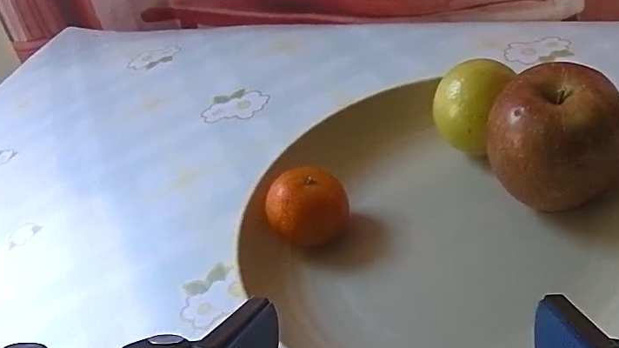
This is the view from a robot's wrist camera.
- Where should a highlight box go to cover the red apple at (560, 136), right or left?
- right
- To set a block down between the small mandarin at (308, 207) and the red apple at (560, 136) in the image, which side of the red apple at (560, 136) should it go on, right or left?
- left
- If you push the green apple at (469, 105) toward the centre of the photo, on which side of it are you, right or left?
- right
